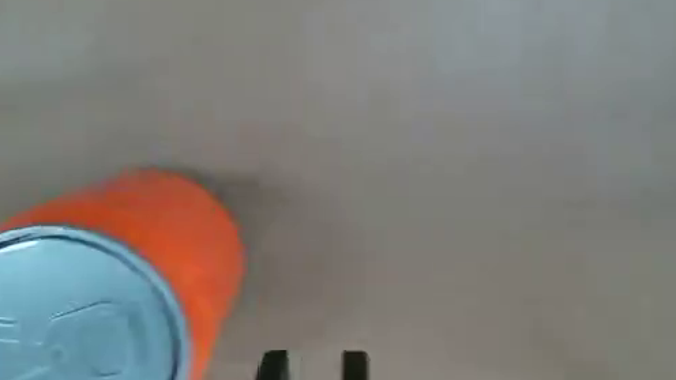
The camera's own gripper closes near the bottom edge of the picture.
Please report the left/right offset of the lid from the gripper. For the lid: 18.1 cm to the left.
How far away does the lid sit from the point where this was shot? 33.6 cm from the camera.
